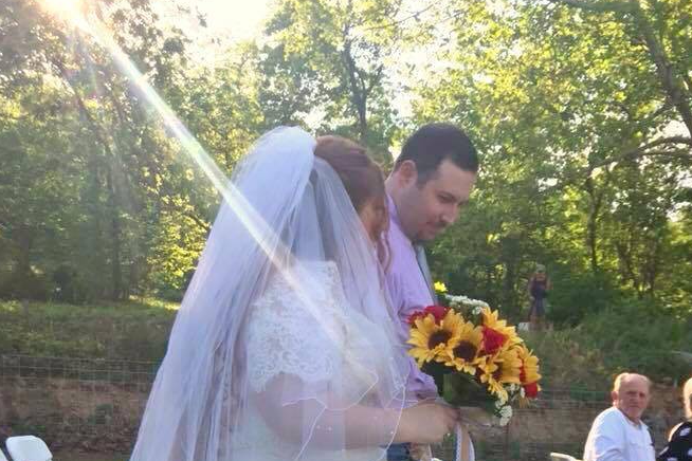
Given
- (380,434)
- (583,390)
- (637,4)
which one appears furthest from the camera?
(637,4)

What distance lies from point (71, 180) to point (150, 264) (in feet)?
19.0

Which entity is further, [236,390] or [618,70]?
[618,70]

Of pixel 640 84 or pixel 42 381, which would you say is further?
pixel 640 84

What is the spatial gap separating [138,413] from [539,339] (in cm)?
508

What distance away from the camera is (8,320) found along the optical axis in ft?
39.1

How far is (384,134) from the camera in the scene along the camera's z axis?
26480 mm

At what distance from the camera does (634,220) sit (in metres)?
18.3

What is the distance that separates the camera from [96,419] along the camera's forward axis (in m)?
10.5

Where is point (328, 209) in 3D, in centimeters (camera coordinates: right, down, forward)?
(-4, -5, 211)

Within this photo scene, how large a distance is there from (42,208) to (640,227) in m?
11.8

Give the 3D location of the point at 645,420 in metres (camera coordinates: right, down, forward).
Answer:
(3.24, 2.05, 10.06)

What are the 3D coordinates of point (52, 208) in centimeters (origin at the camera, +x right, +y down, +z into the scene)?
(-537, -40, 1717)

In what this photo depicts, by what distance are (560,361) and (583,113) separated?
13.3 feet

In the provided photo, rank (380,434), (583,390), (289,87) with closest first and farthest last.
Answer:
(380,434) < (583,390) < (289,87)

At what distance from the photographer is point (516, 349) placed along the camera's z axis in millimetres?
2269

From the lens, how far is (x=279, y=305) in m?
1.92

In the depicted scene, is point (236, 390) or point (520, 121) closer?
point (236, 390)

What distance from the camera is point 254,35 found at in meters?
29.3

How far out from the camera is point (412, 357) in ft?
7.47

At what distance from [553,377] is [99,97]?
6.27 meters

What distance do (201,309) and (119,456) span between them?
28.9 ft

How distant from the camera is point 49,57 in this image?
411 inches
